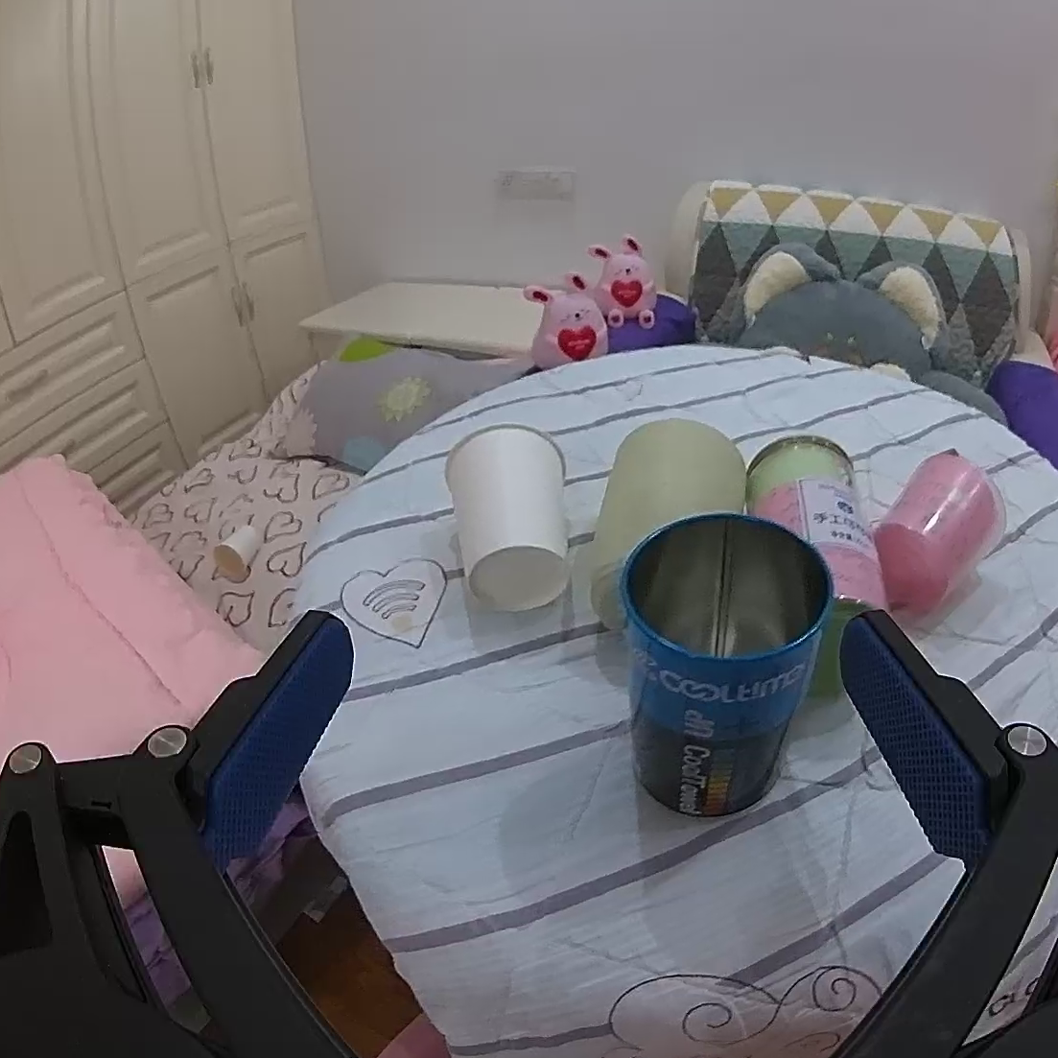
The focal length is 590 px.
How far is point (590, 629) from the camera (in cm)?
29.2
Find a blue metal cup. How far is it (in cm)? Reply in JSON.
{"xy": [725, 599], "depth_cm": 21.1}
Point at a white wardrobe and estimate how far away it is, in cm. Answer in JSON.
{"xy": [117, 331], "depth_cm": 130.5}
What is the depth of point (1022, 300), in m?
0.892
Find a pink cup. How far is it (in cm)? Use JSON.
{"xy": [943, 522], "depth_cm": 26.4}
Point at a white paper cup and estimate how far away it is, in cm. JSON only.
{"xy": [506, 469], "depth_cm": 31.6}
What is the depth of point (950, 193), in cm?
101.0
